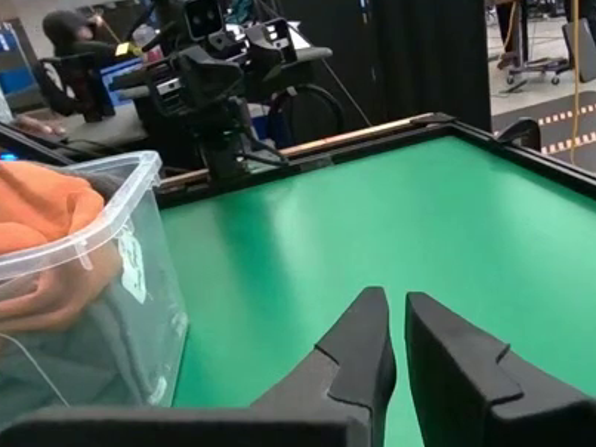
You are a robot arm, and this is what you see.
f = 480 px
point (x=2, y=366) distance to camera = 0.28 metres
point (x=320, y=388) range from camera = 0.06 metres
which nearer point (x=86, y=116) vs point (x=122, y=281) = point (x=122, y=281)
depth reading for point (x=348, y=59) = 2.29 metres
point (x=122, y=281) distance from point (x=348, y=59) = 2.18 metres
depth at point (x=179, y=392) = 0.35 metres
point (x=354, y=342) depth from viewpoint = 0.08 metres
